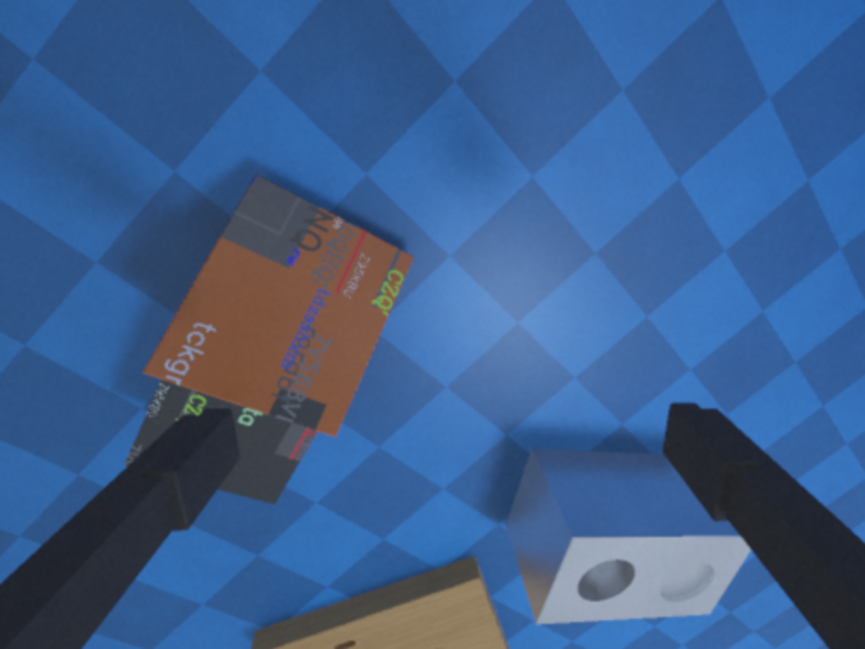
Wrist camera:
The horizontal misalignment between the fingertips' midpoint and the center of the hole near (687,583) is 18.5 centimetres.
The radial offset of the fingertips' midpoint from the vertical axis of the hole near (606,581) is 14.8 centimetres.
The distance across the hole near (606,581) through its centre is 2.9 centimetres.
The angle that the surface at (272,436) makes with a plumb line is 90°.
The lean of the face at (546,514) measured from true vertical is 0°.
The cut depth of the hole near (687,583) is 0.3 centimetres.
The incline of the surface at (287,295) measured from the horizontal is 31°.
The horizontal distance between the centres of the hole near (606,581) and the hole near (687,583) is 4.7 centimetres.
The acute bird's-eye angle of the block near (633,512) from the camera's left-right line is 11°.
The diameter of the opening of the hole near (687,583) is 2.9 centimetres.
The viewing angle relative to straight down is 27°.
